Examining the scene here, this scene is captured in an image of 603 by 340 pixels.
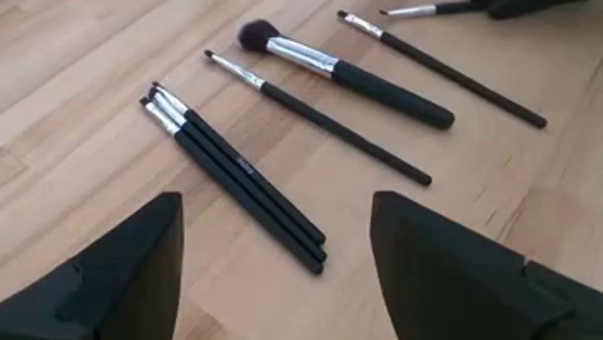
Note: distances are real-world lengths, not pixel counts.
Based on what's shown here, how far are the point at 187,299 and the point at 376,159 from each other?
11.4cm

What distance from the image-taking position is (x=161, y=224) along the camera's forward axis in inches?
3.46

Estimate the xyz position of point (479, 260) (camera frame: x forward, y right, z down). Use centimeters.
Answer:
(7.9, 2.3, 1.2)

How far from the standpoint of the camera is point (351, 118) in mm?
296

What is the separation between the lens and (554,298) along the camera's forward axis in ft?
0.227

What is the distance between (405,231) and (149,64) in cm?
26.7

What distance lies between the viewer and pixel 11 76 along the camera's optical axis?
31.5 centimetres

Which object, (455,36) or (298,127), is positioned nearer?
(298,127)

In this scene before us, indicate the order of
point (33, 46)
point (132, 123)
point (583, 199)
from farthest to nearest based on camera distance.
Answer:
point (33, 46), point (132, 123), point (583, 199)

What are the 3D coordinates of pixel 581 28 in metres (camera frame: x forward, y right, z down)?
(0.354, 0.170, -0.087)

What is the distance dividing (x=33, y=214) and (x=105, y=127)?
6.2 centimetres

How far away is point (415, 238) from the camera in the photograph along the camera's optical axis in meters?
0.089

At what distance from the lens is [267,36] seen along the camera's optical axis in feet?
1.080

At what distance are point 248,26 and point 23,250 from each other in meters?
0.182

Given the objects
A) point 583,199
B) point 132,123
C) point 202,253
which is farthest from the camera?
point 132,123

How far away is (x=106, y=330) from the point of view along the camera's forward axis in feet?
0.198

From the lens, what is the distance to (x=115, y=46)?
13.18 inches

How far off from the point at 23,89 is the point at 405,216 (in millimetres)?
285

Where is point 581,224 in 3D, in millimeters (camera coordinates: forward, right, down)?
(256, 119, 23)

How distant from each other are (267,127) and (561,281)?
8.85 inches

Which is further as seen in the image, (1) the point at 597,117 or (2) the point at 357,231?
(1) the point at 597,117

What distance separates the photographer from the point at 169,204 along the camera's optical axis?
0.097m

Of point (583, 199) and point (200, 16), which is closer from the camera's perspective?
point (583, 199)
